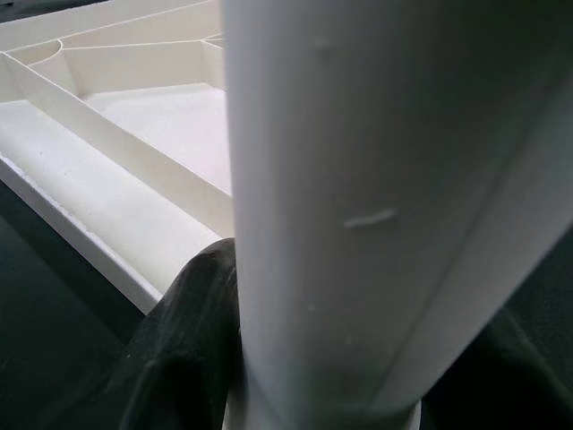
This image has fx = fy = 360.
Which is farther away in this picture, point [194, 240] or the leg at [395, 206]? I'd go with point [194, 240].
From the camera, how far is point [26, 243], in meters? It's 0.173 meters away.
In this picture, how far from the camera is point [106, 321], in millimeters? 149 millimeters or so.
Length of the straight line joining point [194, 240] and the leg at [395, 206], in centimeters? It comes to 13.0 centimeters.
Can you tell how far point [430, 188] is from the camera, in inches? It's about 1.8 inches away.
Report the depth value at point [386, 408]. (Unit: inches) Maybe 2.3 inches.
